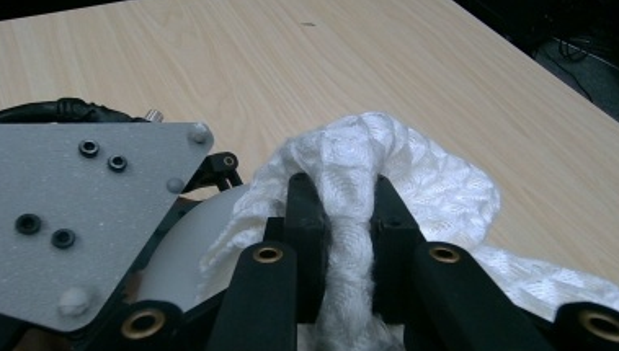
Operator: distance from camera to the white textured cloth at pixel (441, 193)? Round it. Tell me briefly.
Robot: Approximately 13 centimeters.
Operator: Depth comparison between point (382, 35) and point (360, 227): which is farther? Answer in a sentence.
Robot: It would be point (382, 35).
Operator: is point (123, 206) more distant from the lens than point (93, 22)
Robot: No.
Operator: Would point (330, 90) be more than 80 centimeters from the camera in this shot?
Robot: No.
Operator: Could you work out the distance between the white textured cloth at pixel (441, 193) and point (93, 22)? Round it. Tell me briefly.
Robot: About 38 centimeters apart.
